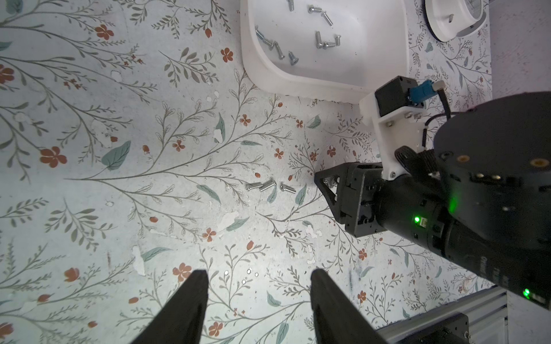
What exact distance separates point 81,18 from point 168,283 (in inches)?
10.41

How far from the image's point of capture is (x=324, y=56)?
0.968 ft

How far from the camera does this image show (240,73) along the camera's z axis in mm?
249

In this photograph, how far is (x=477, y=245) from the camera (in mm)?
136

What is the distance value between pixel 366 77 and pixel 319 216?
0.228m

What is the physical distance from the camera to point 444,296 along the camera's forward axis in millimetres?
398

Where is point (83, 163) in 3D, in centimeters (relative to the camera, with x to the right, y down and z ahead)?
(-17.2, -0.6, 18.5)

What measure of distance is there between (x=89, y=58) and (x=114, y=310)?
0.765 feet

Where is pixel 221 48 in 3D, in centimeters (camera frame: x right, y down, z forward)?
(-5.1, -14.3, 24.1)

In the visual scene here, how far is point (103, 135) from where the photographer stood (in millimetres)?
191

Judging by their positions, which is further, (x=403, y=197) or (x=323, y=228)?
(x=323, y=228)

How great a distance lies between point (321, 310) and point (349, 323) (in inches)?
0.55

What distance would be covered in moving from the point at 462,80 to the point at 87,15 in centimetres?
70.8

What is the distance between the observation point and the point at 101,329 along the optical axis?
0.186 metres

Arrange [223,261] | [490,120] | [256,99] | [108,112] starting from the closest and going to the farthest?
[490,120] < [108,112] < [223,261] < [256,99]

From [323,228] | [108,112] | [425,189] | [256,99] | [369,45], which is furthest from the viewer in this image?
[369,45]

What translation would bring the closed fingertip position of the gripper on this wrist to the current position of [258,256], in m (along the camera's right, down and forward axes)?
(-0.005, 0.054, 0.154)

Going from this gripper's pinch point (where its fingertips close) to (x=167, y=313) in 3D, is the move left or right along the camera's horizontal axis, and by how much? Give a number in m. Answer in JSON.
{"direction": "left", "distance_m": 0.034}

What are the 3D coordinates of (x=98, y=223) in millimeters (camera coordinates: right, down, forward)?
(-159, 48, 188)

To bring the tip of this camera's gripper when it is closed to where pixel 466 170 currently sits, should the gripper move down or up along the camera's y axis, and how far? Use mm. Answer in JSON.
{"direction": "up", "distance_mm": 51}

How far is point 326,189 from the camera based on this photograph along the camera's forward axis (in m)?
0.257

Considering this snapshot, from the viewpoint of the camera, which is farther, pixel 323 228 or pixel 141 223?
pixel 323 228

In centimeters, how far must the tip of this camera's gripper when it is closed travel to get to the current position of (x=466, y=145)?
13.5

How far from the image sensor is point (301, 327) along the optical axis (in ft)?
0.882

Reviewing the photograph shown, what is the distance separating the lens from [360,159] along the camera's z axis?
321 millimetres

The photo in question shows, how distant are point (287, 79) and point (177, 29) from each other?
0.462 feet

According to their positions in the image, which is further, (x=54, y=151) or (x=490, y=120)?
(x=54, y=151)
